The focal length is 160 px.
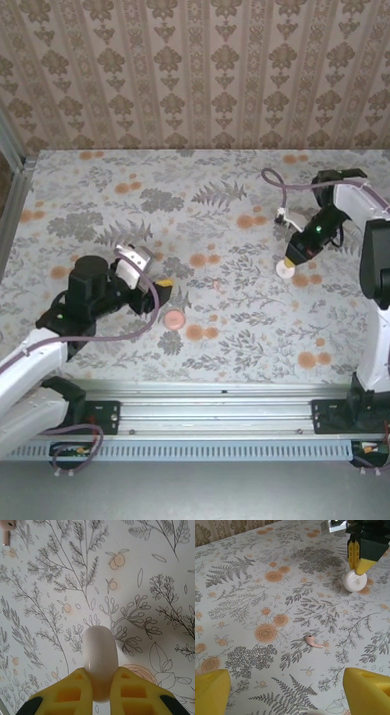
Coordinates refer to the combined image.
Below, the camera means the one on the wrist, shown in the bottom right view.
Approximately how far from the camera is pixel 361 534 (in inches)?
11.63

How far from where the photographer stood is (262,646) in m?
0.274

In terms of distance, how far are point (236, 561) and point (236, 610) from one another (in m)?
0.188

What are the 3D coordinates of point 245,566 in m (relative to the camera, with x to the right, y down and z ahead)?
(-0.129, -0.141, 0.426)

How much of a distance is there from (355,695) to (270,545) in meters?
0.518

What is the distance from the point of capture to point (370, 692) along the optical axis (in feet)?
0.220

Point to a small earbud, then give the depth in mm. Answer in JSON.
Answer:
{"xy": [313, 643], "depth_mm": 280}

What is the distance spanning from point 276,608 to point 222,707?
26.1 cm

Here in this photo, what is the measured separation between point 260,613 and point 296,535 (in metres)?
0.387

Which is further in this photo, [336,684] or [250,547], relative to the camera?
[250,547]

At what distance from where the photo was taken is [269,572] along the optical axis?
415 millimetres

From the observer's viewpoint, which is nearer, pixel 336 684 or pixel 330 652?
pixel 336 684

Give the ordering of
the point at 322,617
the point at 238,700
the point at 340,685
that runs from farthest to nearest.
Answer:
the point at 322,617, the point at 340,685, the point at 238,700

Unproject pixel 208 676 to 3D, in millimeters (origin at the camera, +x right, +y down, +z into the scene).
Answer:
(-42, 30, 76)

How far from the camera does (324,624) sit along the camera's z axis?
31.6 centimetres

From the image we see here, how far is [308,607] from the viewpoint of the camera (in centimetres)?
34.3

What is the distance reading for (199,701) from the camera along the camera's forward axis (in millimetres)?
60

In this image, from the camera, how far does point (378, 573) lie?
0.447 metres
